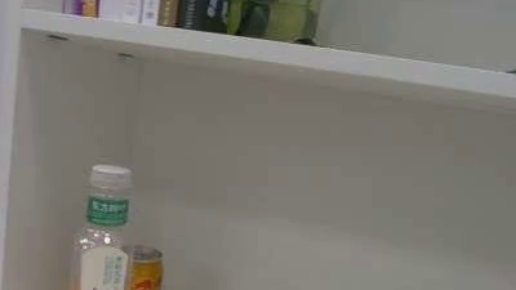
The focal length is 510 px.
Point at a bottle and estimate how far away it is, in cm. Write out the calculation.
Pixel: (103, 245)
Edges: (74, 246), (131, 252)
Size in pixels = sqrt((131 - 74)^2 + (252 - 246)^2) = 57 px
True size: about 5.7 cm
Depth = focal length * true size / size in pixels = 510 * 5.7 / 57 = 51.0 cm
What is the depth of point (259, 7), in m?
0.545
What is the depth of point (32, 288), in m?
0.582
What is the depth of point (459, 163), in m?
0.624
